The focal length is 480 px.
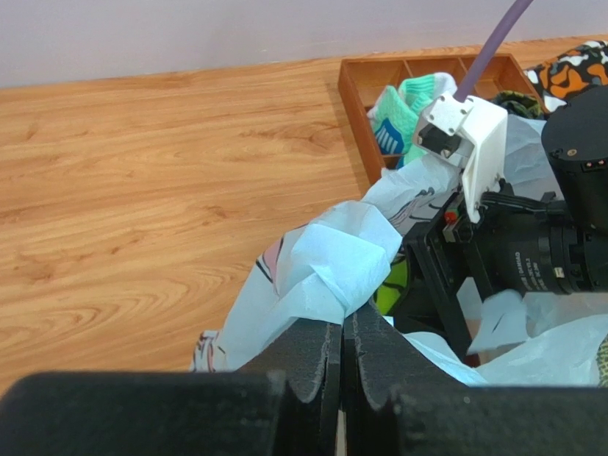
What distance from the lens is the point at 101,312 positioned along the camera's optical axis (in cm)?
47.6

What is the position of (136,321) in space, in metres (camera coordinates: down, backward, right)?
(0.090, -0.474, -0.160)

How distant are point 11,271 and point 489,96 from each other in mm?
638

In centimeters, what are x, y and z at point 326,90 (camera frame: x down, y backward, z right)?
(-19.3, -66.8, 3.3)

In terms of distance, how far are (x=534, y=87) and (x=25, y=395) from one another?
755 mm

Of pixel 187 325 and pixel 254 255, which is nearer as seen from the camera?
pixel 187 325

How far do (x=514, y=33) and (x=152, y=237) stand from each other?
0.65 metres

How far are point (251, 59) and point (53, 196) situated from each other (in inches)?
12.32

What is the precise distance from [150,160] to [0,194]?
0.16m

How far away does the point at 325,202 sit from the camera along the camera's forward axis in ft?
1.85

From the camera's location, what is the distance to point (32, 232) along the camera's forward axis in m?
0.52

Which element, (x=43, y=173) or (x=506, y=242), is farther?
(x=43, y=173)

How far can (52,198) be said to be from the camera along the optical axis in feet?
1.78

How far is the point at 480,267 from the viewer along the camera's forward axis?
0.28 m

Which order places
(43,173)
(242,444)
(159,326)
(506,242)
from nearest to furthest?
1. (242,444)
2. (506,242)
3. (159,326)
4. (43,173)

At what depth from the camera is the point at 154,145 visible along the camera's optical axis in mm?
592

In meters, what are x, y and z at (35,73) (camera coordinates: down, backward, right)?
(-0.191, -0.619, -0.331)

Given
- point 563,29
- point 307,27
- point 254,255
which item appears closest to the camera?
point 254,255

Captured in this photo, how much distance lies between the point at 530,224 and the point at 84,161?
495 millimetres

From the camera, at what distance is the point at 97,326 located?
469 mm

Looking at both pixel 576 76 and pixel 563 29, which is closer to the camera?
pixel 576 76

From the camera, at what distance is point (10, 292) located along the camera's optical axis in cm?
48.2

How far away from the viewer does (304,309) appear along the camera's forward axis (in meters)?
0.11
